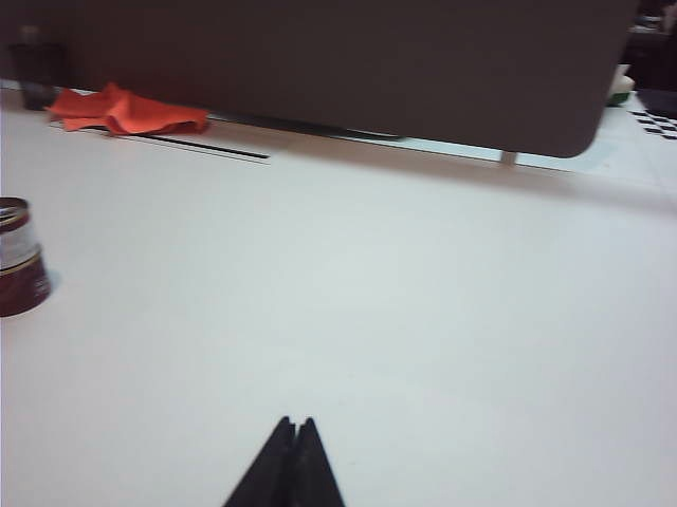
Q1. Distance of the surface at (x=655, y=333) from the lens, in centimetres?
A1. 37.0 cm

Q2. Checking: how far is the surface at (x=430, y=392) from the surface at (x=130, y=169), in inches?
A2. 19.4 in

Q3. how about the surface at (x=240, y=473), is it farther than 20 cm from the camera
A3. yes

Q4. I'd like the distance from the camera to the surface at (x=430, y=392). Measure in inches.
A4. 12.1 in

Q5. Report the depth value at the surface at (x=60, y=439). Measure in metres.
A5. 0.266 m

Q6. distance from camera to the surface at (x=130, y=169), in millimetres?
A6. 620 mm

